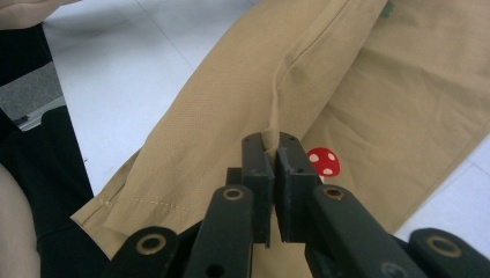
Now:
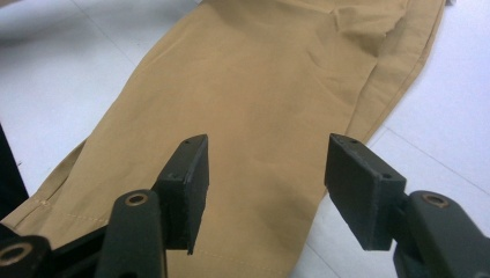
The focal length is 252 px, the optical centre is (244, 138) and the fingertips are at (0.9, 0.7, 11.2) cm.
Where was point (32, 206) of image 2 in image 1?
[97, 206]
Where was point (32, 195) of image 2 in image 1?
[97, 194]
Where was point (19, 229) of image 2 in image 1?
[85, 226]
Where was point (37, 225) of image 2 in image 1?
[101, 222]
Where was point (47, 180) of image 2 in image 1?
[110, 181]
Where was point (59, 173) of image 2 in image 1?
[121, 174]
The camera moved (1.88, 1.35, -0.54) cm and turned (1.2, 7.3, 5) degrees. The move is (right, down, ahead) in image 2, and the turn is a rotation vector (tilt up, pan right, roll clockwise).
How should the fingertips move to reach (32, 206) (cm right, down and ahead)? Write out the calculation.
In image 1: (97, 206)
Lens distortion: small
Without the rotation = (97, 206) rotated by (-1.2, -7.3, -5) degrees = (57, 233)
Shift in y = 233 − 206 = 27 px
Pixels from centre = 233 − 138 = 95 px
Depth = (focal length × move down − pixels from centre × move ahead) ÷ shift = (252 × 1.35 − 95 × (-0.54)) ÷ 27 = (340.2 − (-51.3)) ÷ 27 = 391.5 ÷ 27 = 14.5 cm
Right of the camera = (x − centre x) × depth ÷ focal length = (32 − 244) × 14.5 ÷ 252 = -12.2 cm
Down from the camera = (y − centre y) × depth ÷ focal length = (206 − 138) × 14.5 ÷ 252 = 3.9 cm
Offset = (right, down, depth) − fingertips = (-12.2, 3.9, 14.5) − (0.9, 0.7, 11.2) = (-13.1, 3.2, 3.3) cm
Would the fingertips close on that exact spot? no
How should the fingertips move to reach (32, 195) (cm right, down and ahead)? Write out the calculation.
In image 1: (97, 194)
Lens distortion: small
Without the rotation = (97, 194) rotated by (-1.2, -7.3, -5) degrees = (56, 220)
Shift in y = 220 − 195 = 25 px
Pixels from centre = 220 − 138 = 82 px
Depth = (focal length × move down − pixels from centre × move ahead) ÷ shift = (252 × 1.35 − 82 × (-0.54)) ÷ 25 = (340.2 − (-44.28)) ÷ 25 = 384.48 ÷ 25 = 15.4 cm
Right of the camera = (x − centre x) × depth ÷ focal length = (32 − 244) × 15.4 ÷ 252 = -13.0 cm
Down from the camera = (y − centre y) × depth ÷ focal length = (195 − 138) × 15.4 ÷ 252 = 3.5 cm
Offset = (right, down, depth) − fingertips = (-13.0, 3.5, 15.4) − (0.9, 0.7, 11.2) = (-13.9, 2.8, 4.2) cm
Would the fingertips close on that exact spot? no
